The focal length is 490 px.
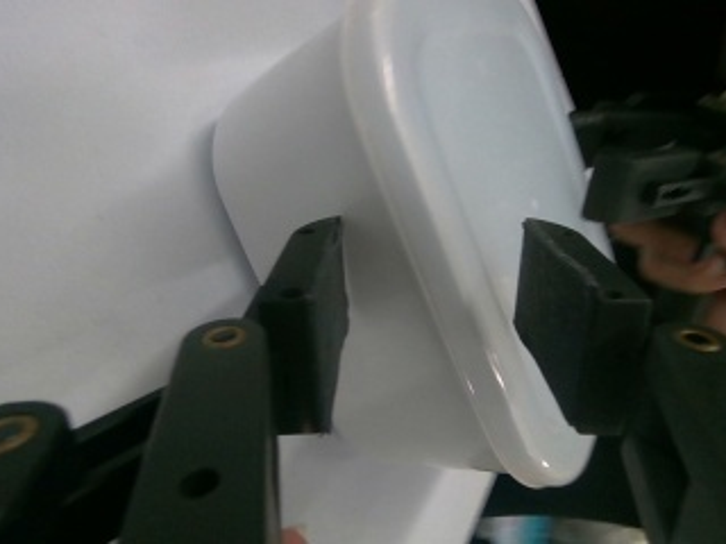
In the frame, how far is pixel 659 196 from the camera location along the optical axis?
6.30 inches

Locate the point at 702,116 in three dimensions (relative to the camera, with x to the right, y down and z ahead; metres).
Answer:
(0.154, -0.071, 0.212)

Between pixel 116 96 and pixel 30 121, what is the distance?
0.067 ft

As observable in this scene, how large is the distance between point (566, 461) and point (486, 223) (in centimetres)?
5.5

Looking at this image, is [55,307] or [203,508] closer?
[203,508]

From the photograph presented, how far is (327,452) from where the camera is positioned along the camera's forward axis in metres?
0.14

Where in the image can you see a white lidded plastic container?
[452, 171]

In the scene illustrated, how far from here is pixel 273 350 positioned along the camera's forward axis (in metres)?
0.08

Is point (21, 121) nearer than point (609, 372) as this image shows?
No

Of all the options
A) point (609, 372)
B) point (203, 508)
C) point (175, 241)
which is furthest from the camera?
point (175, 241)

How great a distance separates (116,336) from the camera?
0.357ft

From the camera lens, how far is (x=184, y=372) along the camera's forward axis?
2.61 inches

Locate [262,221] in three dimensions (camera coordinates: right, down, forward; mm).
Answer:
(-25, -13, 124)

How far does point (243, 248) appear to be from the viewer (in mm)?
135

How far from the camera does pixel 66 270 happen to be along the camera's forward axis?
0.10 meters

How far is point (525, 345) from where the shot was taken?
0.10m

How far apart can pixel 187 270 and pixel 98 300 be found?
2.1cm

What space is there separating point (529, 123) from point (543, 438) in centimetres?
8.7
